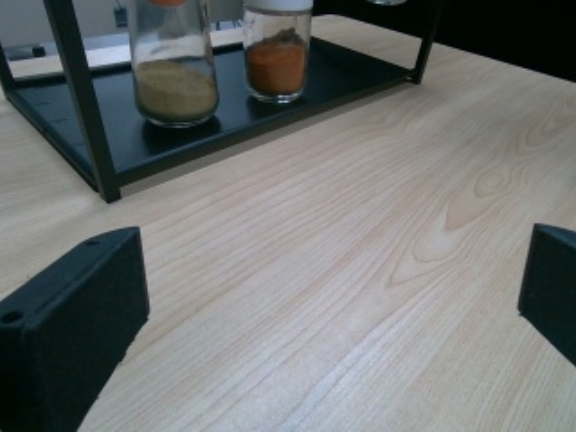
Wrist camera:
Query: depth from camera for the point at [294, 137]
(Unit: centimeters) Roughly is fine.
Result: ~38 cm.
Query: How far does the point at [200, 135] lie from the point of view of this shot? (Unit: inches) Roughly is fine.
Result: ~14 in.
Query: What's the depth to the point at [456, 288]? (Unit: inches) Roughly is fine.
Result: ~10 in.
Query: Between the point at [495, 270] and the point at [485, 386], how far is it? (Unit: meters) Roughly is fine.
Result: ~0.09 m.
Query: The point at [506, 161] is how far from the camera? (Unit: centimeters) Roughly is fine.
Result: ~38 cm.
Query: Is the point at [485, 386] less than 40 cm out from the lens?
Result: Yep.
